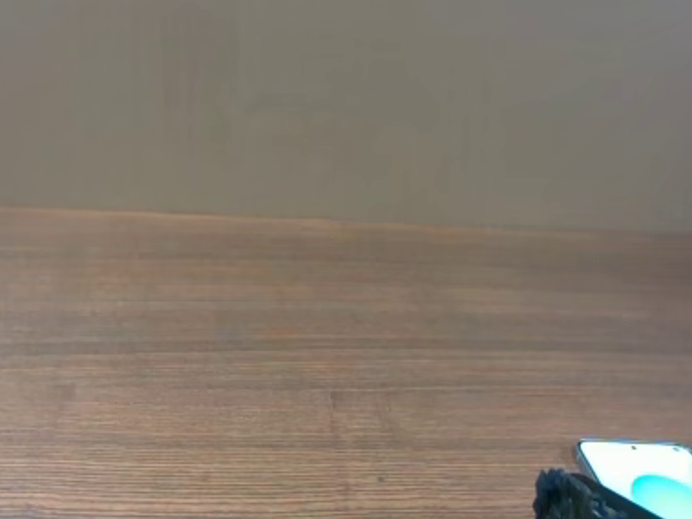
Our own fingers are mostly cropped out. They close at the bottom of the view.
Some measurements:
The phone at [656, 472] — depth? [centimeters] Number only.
33.5
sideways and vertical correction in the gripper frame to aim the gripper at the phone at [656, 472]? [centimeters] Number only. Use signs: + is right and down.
(21.9, 16.8)
